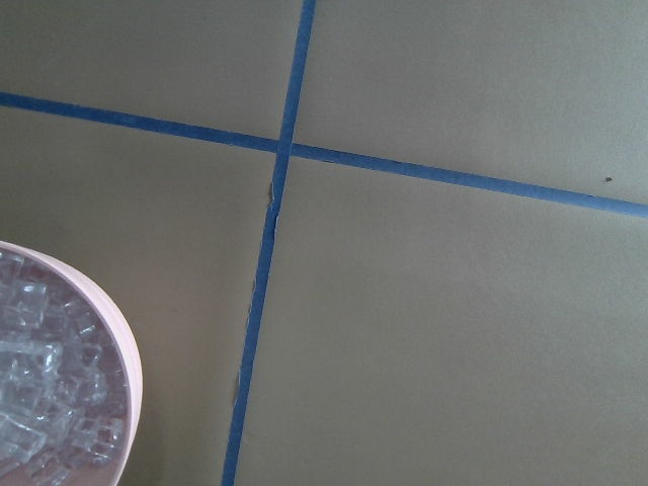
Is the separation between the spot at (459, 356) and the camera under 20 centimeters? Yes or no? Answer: No
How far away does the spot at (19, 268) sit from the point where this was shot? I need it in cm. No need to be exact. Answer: 30 centimeters
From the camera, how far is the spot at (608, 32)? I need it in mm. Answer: 374 millimeters
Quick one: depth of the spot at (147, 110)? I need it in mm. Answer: 361 millimeters
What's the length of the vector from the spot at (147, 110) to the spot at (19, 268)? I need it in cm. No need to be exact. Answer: 15 centimeters
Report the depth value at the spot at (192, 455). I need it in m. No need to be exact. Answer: 0.37 meters
